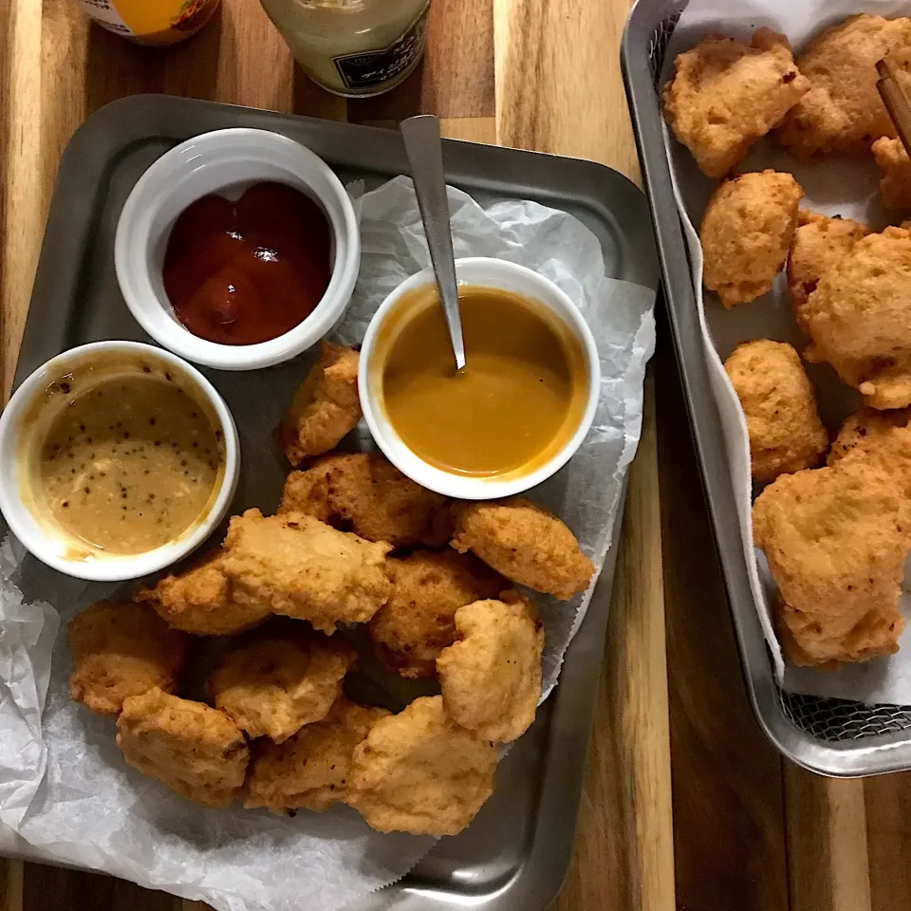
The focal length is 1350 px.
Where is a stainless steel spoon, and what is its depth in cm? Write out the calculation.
Position in the image: (435, 216)
Edge pixels: (419, 116), (461, 368)
Span in the image = √((461 − 419)² + (368 − 116)²) = 255 px
Physical span ≈ 9.4 cm
Depth = focal length × physical span / span in the image = 1350 × 9.4 / 255 = 49.8 cm
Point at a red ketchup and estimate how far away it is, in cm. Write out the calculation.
Position in the image: (248, 265)
Edge pixels: (174, 308), (325, 217)
Span in the image = √((325 − 174)² + (308 − 217)²) = 176 px
Physical span ≈ 6.6 cm
Depth = focal length × physical span / span in the image = 1350 × 6.6 / 176 = 50.6 cm
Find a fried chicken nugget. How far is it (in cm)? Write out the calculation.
Position in the image: (369, 500)
Edge pixels: (288, 477), (451, 523)
Span in the image = √((451 − 288)² + (523 − 477)²) = 169 px
Physical span ≈ 6.4 cm
Depth = focal length × physical span / span in the image = 1350 × 6.4 / 169 = 51.1 cm
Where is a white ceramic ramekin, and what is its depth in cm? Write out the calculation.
Position in the image: (226, 177)
Edge pixels: (121, 289), (340, 183)
Span in the image = √((340 − 121)² + (289 − 183)²) = 243 px
Physical span ≈ 9.0 cm
Depth = focal length × physical span / span in the image = 1350 × 9.0 / 243 = 50.0 cm
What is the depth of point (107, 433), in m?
0.508
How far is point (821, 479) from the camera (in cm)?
49.2
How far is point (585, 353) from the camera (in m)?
0.493
